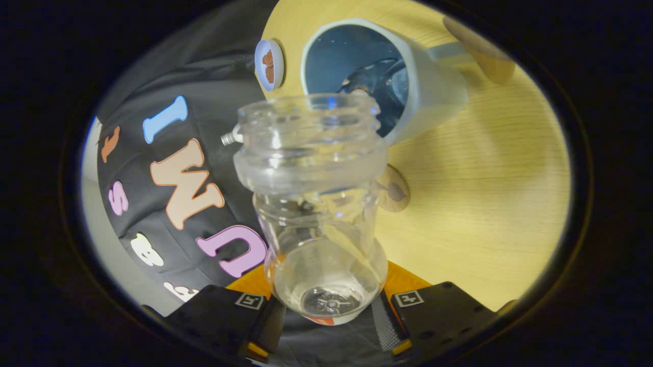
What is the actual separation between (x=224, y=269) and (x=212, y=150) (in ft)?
2.061

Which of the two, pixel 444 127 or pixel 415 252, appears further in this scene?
pixel 415 252

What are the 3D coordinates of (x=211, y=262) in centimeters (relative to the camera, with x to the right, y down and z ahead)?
(-55.3, 38.5, 56.0)

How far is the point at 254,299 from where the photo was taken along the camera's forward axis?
61 mm

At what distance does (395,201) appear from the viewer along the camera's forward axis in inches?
9.39

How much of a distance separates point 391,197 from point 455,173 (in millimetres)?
117

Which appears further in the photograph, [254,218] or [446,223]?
[254,218]

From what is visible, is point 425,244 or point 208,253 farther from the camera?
point 208,253

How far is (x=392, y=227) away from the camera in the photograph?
0.285m

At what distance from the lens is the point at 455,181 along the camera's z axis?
0.452 ft

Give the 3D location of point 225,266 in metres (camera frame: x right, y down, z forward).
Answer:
(-0.495, 0.413, 0.589)

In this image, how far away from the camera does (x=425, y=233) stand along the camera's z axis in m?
0.217

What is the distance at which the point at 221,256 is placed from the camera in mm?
584

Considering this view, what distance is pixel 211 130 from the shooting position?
0.529m

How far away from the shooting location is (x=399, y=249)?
0.301 m

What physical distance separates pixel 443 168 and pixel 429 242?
145 millimetres

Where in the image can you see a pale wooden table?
(484, 193)

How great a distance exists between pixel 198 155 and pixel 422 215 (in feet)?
2.558
